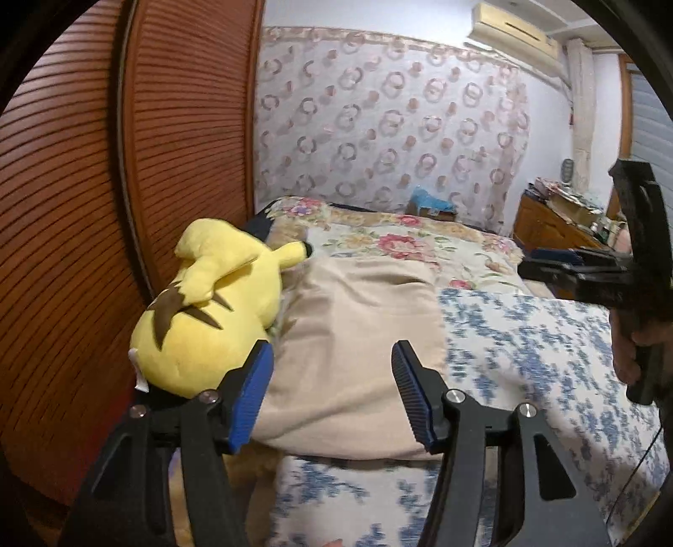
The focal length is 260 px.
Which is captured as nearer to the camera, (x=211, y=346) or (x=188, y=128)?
(x=211, y=346)

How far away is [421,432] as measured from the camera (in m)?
0.071

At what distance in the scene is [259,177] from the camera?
198.8cm

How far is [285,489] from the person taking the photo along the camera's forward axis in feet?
0.462

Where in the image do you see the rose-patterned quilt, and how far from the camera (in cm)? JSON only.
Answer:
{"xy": [404, 248], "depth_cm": 108.8}

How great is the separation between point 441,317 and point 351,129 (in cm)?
187.0

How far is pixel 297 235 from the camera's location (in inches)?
40.22

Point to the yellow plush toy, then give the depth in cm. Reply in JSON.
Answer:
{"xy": [210, 312], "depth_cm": 39.0}

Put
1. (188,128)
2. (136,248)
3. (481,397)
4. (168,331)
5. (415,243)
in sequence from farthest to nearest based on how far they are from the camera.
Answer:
1. (415,243)
2. (188,128)
3. (136,248)
4. (168,331)
5. (481,397)

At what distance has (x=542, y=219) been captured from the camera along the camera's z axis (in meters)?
1.507

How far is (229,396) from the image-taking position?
0.077m

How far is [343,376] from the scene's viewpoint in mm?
201

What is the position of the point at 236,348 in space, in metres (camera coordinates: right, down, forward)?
(-0.156, 0.109, 0.380)

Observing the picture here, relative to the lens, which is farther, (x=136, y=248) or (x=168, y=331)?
(x=136, y=248)

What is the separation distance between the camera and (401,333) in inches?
9.67

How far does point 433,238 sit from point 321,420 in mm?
1197

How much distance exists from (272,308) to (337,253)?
0.509 meters

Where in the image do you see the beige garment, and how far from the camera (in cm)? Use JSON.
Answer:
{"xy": [358, 337], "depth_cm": 23.2}

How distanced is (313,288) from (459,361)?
0.185 metres

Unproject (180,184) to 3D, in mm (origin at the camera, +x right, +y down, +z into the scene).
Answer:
(-446, -277, 617)
